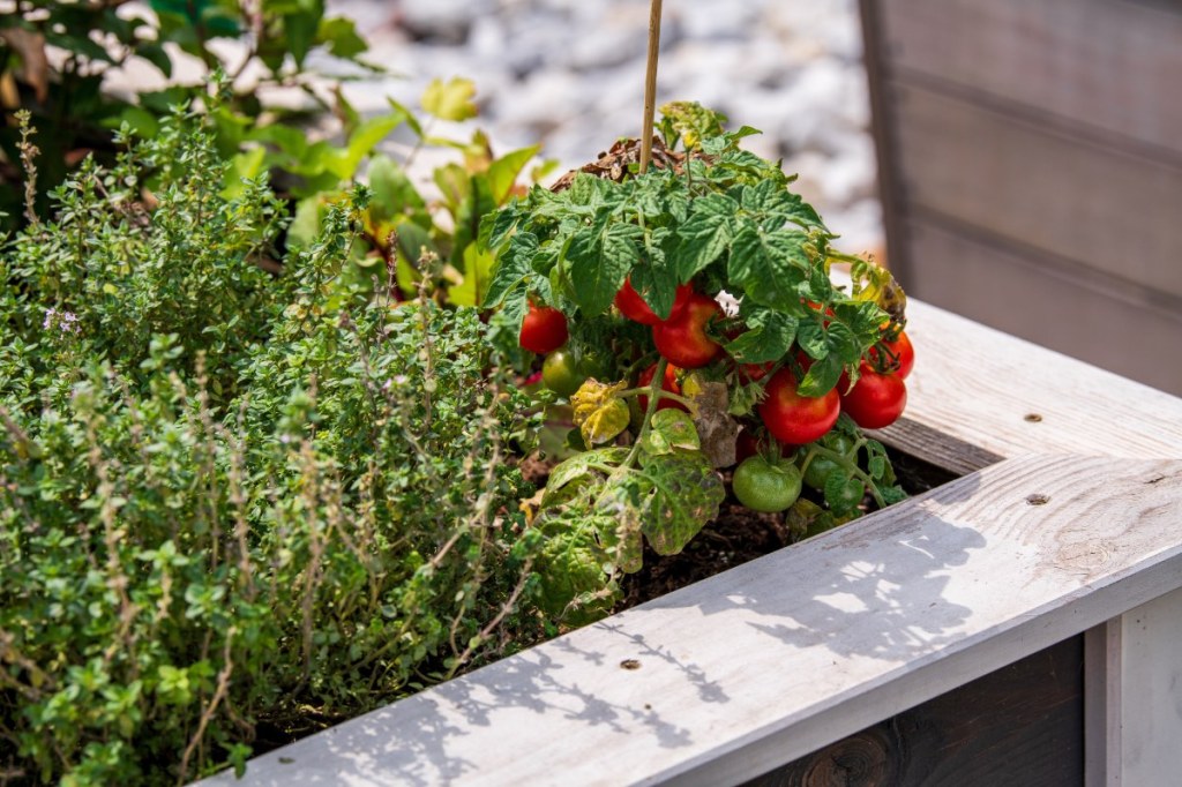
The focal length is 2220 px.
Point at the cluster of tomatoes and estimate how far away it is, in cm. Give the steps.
Pixel: (779, 388)
Edges: (524, 328), (889, 424)
Size in pixels = √((889 - 524)² + (424 - 328)²) = 377 px
Real size ≈ 18.6 cm
Depth = focal length × real size / size in pixels = 2220 × 18.6 / 377 = 109.5 cm
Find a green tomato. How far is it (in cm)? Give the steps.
Pixel: (767, 484)
Edges: (733, 481), (799, 487)
Size in pixels = √((799 - 733)² + (487 - 481)²) = 66 px
Real size ≈ 3.3 cm
Depth = focal length × real size / size in pixels = 2220 × 3.3 / 66 = 111.0 cm
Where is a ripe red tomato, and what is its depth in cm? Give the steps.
Pixel: (797, 410)
Edges: (764, 399), (833, 424)
Size in pixels = √((833 - 764)² + (424 - 399)²) = 73 px
Real size ≈ 3.6 cm
Depth = focal length × real size / size in pixels = 2220 × 3.6 / 73 = 109.5 cm
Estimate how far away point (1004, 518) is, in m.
1.086
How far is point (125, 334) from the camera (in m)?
1.142
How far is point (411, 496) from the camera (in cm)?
99.1
